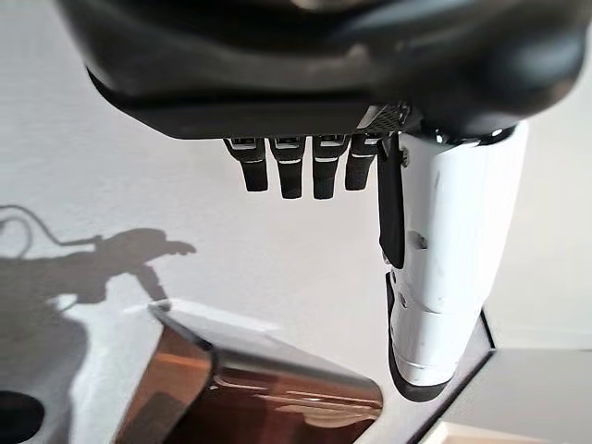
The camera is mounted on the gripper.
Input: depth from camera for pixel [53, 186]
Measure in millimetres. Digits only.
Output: 520
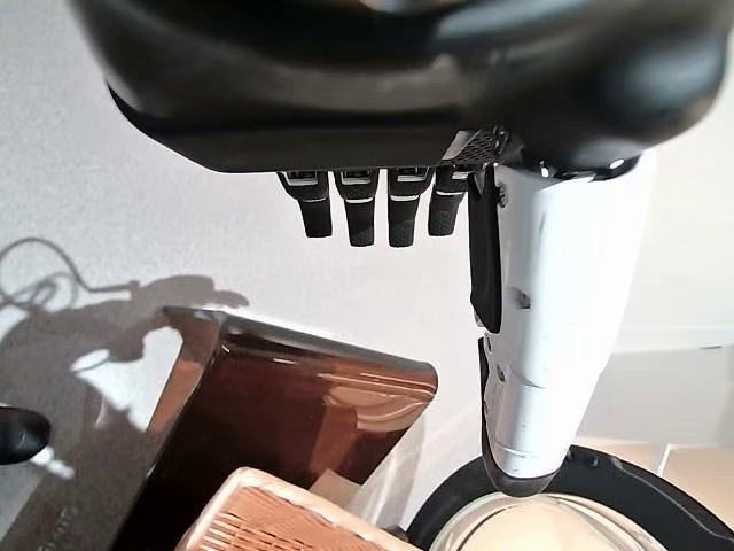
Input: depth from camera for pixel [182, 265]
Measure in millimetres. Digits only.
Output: 610
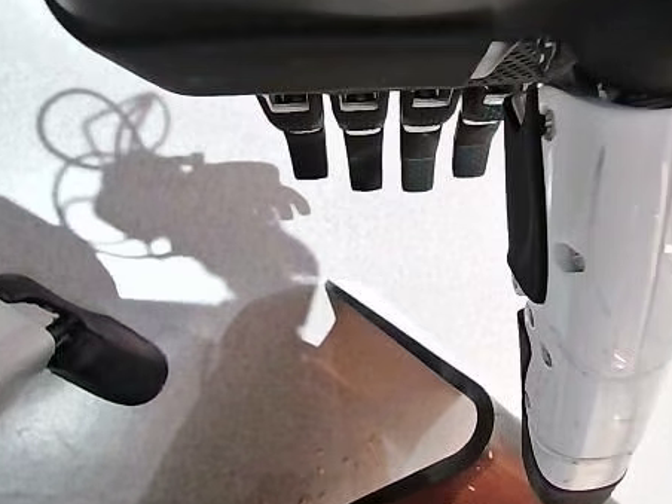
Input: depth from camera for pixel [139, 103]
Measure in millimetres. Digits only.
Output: 522
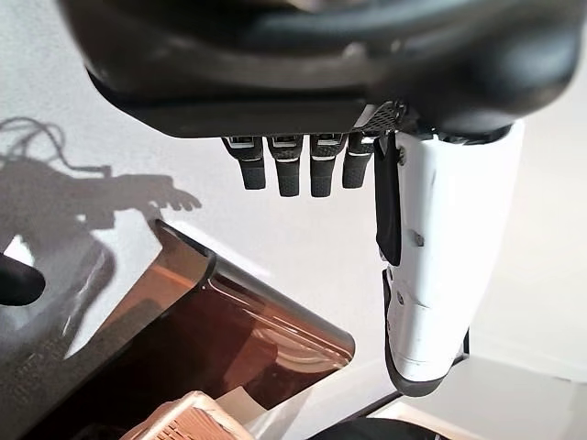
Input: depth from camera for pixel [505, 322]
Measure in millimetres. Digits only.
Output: 1254
